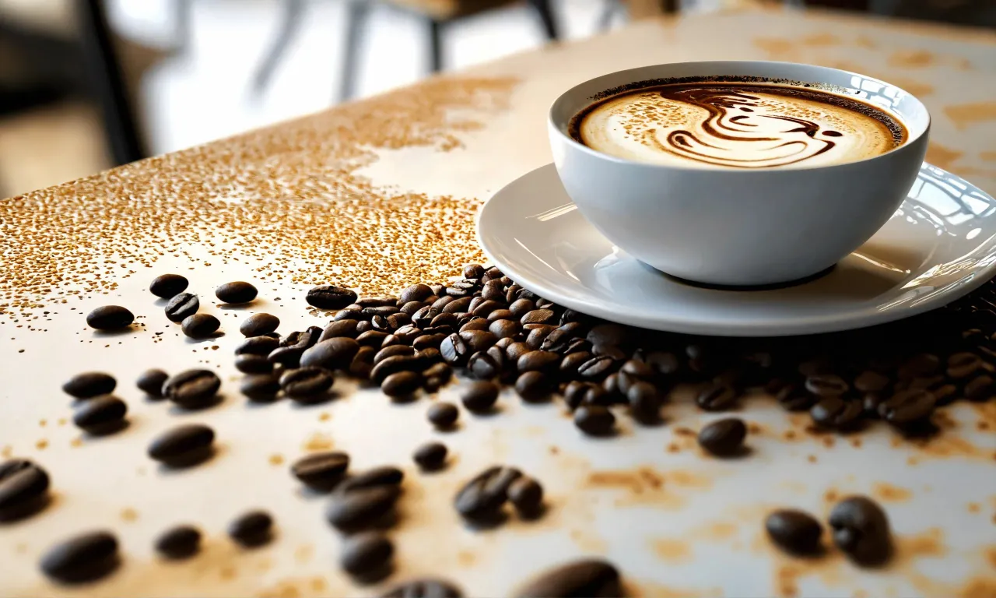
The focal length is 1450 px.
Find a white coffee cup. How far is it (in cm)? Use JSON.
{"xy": [740, 198], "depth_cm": 38.4}
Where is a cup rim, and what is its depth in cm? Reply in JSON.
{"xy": [738, 170], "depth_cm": 38.0}
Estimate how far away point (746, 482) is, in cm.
35.3
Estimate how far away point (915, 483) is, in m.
0.350
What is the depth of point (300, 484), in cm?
35.5
